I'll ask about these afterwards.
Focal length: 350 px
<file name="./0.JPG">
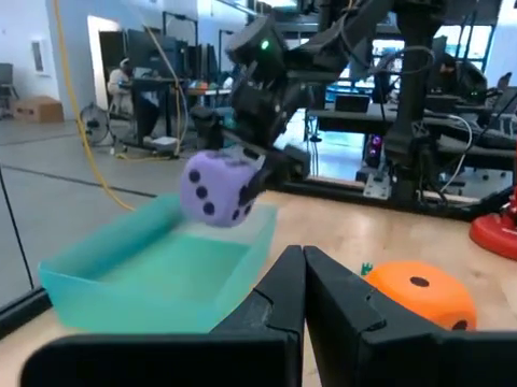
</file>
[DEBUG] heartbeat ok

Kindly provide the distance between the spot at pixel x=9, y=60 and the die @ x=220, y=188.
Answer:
22.1 feet
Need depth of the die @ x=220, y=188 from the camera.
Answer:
1.4 feet
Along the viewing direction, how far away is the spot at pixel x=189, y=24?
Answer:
16.1 feet
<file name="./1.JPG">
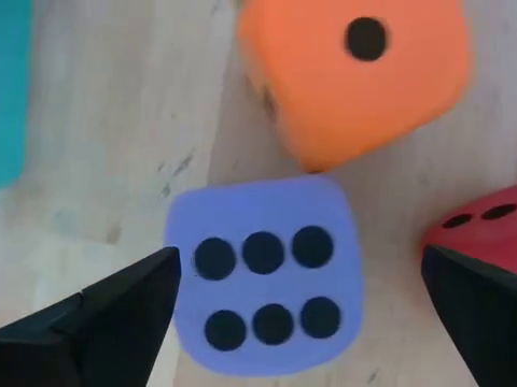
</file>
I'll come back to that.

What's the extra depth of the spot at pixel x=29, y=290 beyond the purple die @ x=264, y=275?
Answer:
0.3 feet
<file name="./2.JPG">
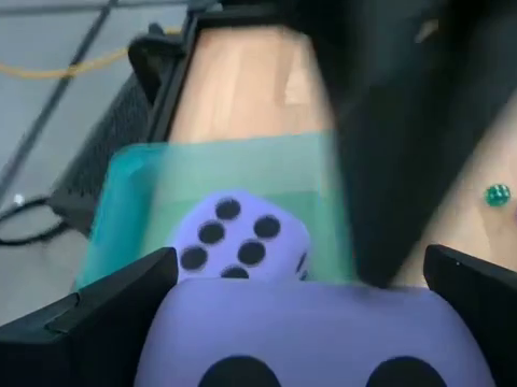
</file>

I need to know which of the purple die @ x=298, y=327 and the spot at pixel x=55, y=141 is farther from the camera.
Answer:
the spot at pixel x=55, y=141
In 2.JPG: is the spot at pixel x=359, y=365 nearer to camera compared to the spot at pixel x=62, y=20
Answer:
yes
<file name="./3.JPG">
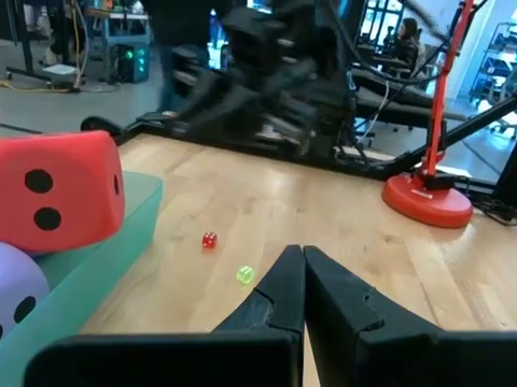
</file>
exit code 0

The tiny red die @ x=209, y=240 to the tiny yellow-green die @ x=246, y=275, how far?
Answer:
0.2 feet
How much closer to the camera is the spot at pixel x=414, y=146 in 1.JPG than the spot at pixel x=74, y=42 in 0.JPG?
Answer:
16.2 feet
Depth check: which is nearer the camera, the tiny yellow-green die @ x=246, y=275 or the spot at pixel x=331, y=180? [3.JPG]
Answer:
the tiny yellow-green die @ x=246, y=275
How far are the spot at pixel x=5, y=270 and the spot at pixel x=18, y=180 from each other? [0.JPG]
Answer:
5.8 feet
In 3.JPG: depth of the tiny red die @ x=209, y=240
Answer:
1.3 feet
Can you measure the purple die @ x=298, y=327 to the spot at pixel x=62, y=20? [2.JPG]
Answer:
8.8 feet
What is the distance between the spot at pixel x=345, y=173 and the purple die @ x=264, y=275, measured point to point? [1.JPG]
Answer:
0.3 feet
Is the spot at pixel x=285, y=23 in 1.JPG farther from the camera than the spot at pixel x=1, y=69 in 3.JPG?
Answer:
no
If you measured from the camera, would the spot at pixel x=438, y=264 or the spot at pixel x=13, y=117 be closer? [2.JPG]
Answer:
the spot at pixel x=438, y=264
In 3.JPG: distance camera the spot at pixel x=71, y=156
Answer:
0.8 feet
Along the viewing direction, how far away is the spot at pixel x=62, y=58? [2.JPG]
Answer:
6.4 feet
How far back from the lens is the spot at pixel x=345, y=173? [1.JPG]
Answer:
0.7 feet
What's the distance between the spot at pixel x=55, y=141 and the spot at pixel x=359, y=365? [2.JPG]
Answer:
5.9 feet
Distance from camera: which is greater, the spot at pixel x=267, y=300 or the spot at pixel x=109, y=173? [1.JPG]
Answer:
the spot at pixel x=109, y=173
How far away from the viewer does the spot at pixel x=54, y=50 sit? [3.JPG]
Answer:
13.5 feet
